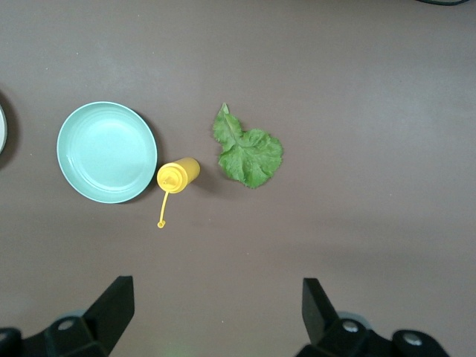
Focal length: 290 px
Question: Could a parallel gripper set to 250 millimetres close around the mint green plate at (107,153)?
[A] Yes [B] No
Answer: [A] Yes

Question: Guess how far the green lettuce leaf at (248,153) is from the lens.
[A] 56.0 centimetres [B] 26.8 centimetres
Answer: [A] 56.0 centimetres

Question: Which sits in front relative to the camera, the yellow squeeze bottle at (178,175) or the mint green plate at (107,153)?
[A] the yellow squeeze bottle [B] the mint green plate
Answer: [A] the yellow squeeze bottle

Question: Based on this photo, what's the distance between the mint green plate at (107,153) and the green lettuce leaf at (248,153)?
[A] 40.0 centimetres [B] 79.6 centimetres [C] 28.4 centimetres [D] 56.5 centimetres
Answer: [C] 28.4 centimetres

